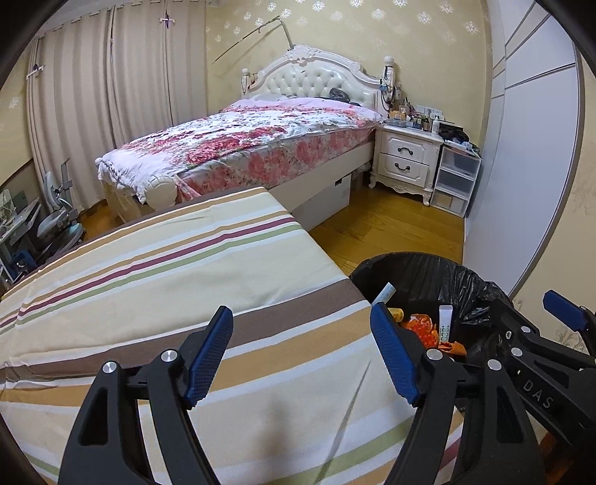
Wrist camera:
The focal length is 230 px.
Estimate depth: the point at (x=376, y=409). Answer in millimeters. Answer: Looks like 122 millimeters.
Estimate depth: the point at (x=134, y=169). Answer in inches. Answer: The point at (x=134, y=169) sits about 23.2 inches away.
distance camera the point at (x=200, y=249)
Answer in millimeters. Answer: The camera is 261 millimeters from the point at (x=200, y=249).
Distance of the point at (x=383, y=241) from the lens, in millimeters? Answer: The camera is 1293 millimeters from the point at (x=383, y=241).
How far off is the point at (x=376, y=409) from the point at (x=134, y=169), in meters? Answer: They're about 0.864 meters apart.
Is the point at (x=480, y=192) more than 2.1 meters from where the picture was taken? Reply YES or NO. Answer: NO
